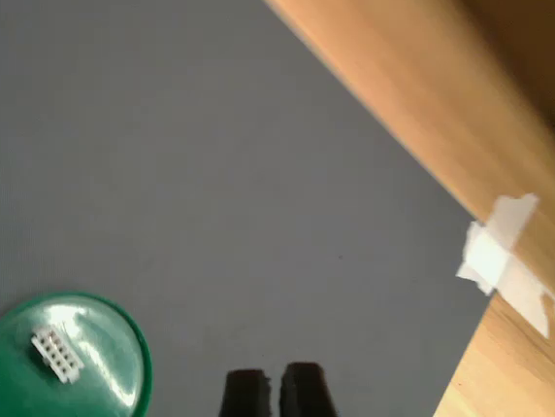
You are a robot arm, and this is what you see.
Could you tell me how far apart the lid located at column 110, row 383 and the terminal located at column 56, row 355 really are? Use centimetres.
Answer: Straight line: 3.1 cm.
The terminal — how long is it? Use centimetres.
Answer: Probably 3.2 cm.
